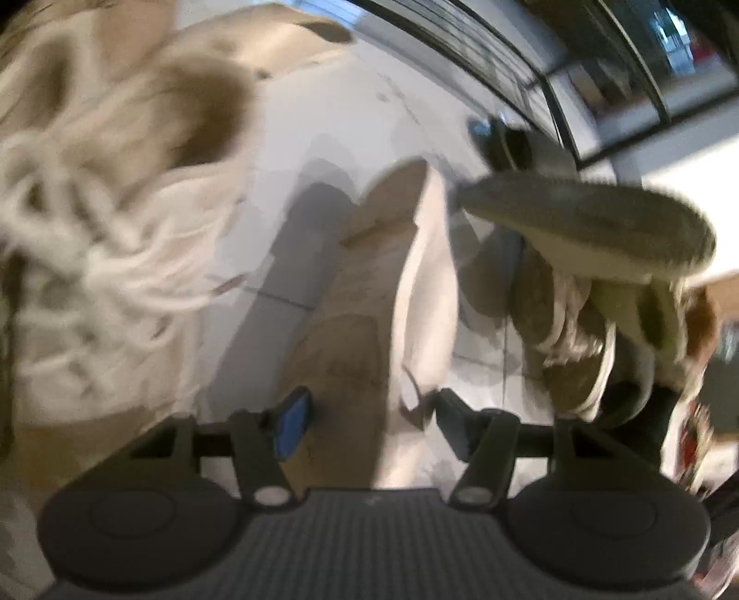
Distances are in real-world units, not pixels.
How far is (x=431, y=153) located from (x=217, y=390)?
1.022ft

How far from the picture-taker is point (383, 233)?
166mm

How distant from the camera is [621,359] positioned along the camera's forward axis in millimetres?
351

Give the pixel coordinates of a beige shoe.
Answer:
[388, 323]

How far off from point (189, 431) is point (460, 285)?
0.274 metres

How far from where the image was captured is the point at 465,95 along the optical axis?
16.85 inches

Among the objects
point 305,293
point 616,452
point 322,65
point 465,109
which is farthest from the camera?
point 465,109

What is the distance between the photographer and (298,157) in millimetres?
248

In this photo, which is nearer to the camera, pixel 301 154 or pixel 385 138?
pixel 301 154

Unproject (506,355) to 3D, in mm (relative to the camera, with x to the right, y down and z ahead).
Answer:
(136, 45, 334)

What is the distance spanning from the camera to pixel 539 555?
3.9 centimetres

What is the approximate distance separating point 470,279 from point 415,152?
14.3cm

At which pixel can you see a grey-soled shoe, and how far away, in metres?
[587, 221], 0.236 metres

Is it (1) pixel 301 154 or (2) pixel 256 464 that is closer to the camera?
(2) pixel 256 464

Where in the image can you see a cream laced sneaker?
[106, 221]

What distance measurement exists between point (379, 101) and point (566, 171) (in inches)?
11.33

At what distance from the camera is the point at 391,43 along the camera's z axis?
1.192 feet

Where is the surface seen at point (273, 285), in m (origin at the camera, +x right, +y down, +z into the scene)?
(-0.066, -0.017, 0.218)

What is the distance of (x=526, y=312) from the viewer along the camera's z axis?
31.6 centimetres

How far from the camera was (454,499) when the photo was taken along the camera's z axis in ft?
0.194
